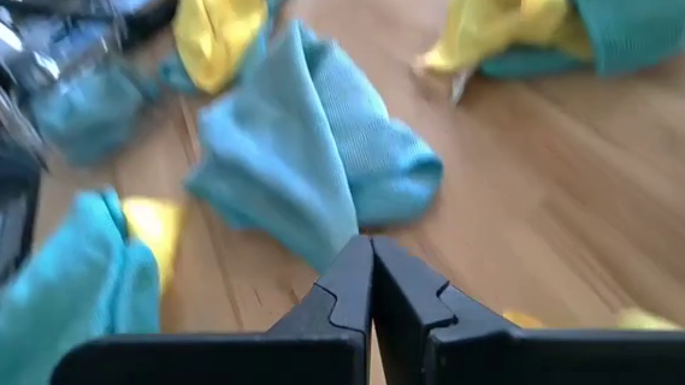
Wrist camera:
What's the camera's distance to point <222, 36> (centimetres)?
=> 45.5 cm
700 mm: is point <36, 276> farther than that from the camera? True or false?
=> false
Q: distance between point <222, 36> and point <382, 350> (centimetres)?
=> 45.2 cm
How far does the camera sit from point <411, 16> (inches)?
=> 15.0 in
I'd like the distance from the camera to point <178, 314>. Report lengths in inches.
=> 12.0 in
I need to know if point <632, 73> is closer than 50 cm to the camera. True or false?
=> true
